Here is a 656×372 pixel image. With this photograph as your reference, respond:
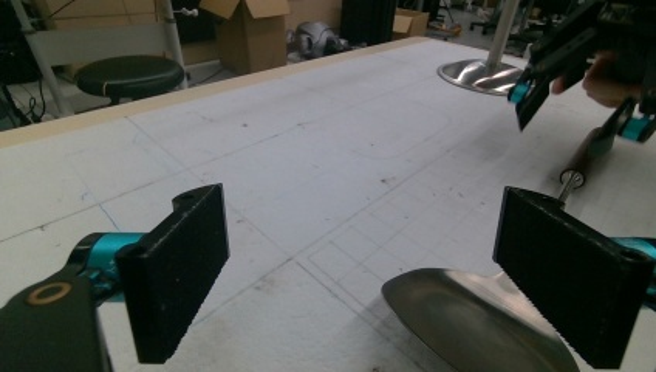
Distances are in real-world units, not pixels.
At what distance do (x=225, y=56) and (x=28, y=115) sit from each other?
122.5 centimetres

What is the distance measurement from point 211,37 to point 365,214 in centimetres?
268.8

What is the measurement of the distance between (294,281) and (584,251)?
5.58 inches

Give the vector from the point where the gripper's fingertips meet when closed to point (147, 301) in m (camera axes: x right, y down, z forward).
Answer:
(-0.044, 0.015, -0.049)

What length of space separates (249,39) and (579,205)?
216.7 cm

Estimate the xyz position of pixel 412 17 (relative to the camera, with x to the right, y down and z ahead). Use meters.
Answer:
(0.625, -1.252, 2.490)

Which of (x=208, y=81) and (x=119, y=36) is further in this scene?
(x=208, y=81)

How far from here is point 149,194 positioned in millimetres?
239

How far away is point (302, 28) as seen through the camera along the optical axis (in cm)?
253.2

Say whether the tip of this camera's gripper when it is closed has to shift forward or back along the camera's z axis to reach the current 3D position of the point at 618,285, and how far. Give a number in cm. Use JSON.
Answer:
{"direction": "back", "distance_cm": 5.3}

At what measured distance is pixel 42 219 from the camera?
0.213m

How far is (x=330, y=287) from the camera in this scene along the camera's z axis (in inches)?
7.16

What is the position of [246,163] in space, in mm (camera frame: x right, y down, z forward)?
(-68, -19, 279)

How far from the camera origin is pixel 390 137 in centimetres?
32.9

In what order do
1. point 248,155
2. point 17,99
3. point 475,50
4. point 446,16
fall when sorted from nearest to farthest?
point 248,155 → point 475,50 → point 17,99 → point 446,16

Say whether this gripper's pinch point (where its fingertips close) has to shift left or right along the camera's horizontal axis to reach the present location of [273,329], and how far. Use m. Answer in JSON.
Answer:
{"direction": "left", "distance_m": 0.036}

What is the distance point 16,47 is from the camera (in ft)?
5.962

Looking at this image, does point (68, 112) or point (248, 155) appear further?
point (68, 112)

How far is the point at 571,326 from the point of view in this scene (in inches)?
2.83

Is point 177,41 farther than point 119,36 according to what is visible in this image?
Yes

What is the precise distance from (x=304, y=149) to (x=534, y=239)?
233 millimetres

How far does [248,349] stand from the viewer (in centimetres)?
15.2

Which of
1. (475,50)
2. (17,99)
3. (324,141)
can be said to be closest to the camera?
(324,141)

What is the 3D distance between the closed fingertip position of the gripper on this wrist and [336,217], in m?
0.116

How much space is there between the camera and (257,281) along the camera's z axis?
0.183 meters

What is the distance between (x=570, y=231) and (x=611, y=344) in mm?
22

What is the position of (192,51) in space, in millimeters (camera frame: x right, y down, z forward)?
(-1004, -991, 2472)
